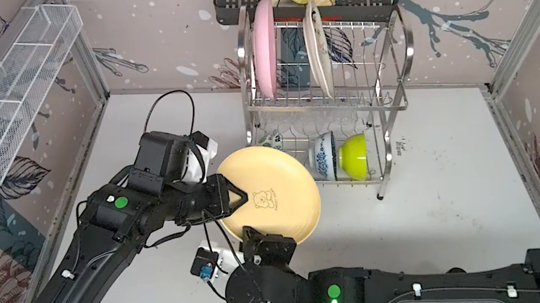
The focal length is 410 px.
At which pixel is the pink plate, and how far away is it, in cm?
(264, 32), 71.3 cm
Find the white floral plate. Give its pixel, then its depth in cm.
(315, 27), 86.3 cm
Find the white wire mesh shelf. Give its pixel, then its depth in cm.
(2, 99), 78.4 cm
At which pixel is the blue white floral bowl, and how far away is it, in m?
(326, 158), 0.912 m
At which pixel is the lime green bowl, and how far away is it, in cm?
(353, 156), 94.1 cm
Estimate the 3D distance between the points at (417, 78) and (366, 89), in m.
0.282
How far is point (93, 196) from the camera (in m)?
0.523
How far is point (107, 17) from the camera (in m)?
1.093
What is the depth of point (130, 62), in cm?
120.6
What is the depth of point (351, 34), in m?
1.131
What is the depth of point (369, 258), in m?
0.917
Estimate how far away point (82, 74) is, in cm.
118.4
